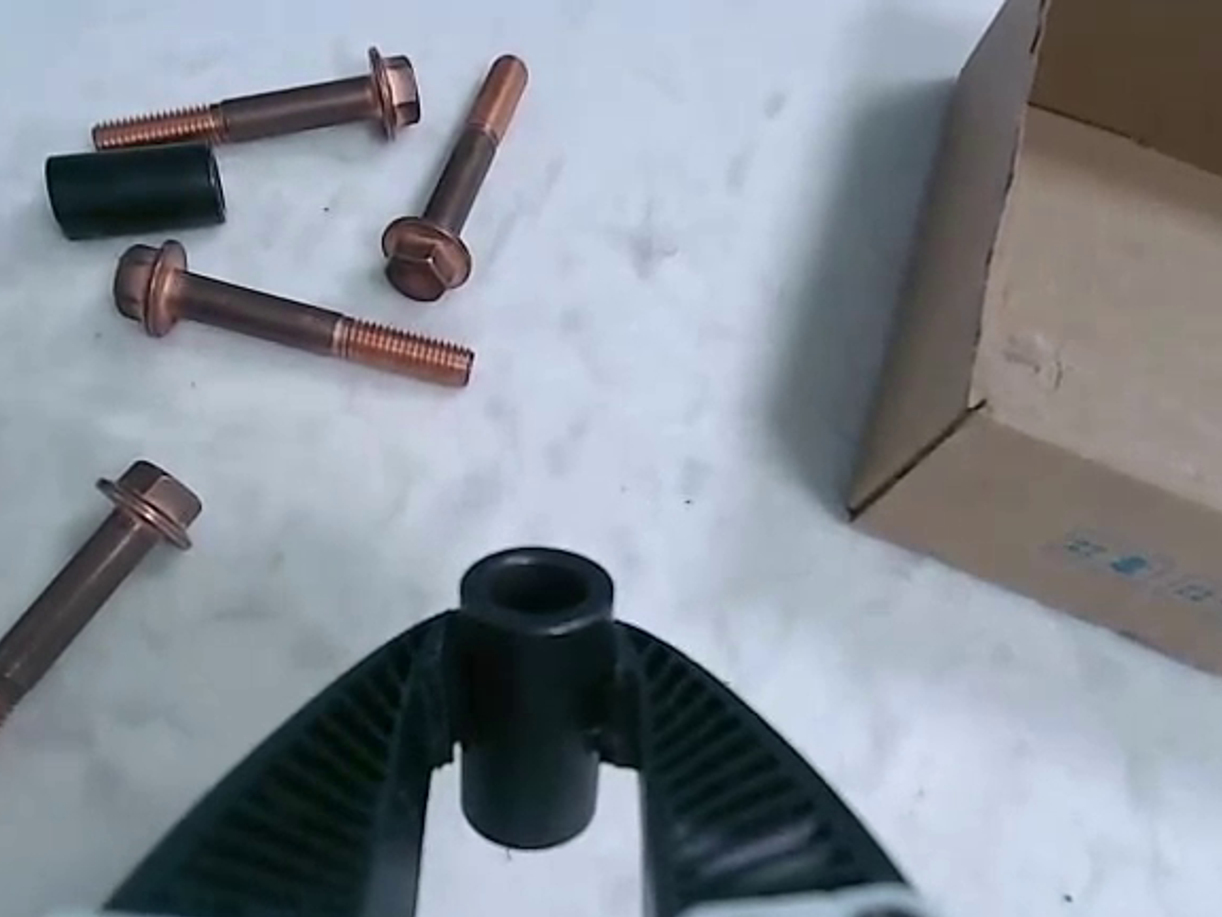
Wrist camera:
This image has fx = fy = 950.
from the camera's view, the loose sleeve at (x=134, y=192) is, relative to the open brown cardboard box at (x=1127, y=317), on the left.
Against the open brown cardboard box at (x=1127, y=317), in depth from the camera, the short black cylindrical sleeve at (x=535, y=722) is closer.
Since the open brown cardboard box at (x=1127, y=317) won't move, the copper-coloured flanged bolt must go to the right in the image to meet it.
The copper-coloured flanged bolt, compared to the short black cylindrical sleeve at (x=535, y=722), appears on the left side in the image.
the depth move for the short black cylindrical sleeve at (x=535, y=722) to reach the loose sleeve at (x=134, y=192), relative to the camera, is farther
